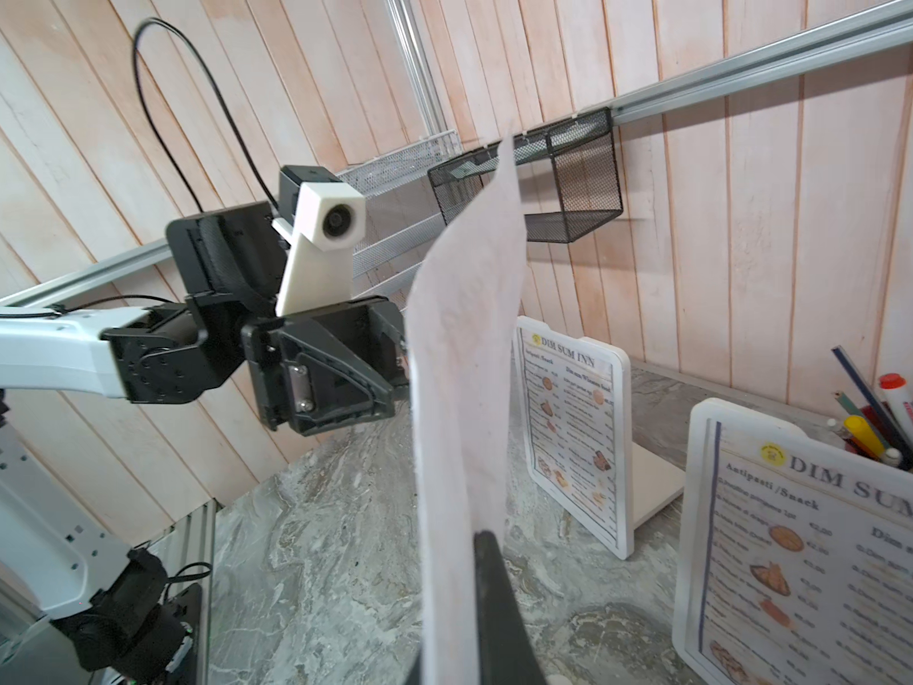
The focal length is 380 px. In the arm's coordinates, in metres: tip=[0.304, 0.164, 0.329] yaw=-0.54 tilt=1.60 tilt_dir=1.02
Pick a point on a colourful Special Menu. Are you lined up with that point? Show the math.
Colourful Special Menu: pixel (862, 574)
Going straight down, the gripper lands at: (479, 555)
Gap right in the image ≈ 0.157 m
Gap up in the image ≈ 0.071 m, after correcting for the viewing angle (in raw pixels, the point is below the landing spot)
Image right, in the arm's axes = (cos(yaw), sin(yaw)) = (cos(-0.54), sin(-0.54)) = (0.858, -0.514)
Image up, in the arm's axes = (-sin(yaw), cos(yaw)) = (0.514, 0.858)
Move = gap right · image right + gap up · image up = 0.157 · (0.858, -0.514) + 0.071 · (0.514, 0.858) = (0.171, -0.020) m
Goal = tip + move = (0.304, 0.164) + (0.171, -0.020) = (0.475, 0.144) m
Length of the move = √(0.171² + (-0.020)²) = 0.172 m
Lined up (within 0.02 m)? 0.172 ≥ 0.02, so no
